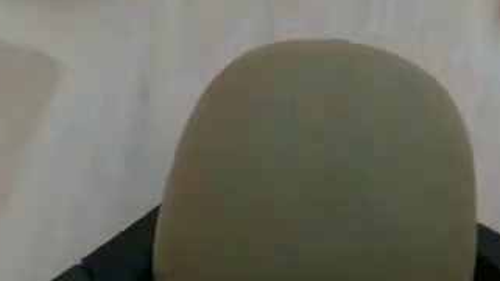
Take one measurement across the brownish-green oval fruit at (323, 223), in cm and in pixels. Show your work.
True size ≈ 4.8 cm
Endpoints: (161, 223), (474, 223)
Apparent size = 474 - 161 = 313 px
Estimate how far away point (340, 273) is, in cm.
6.9
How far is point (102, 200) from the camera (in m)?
0.132
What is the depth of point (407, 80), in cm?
8.1
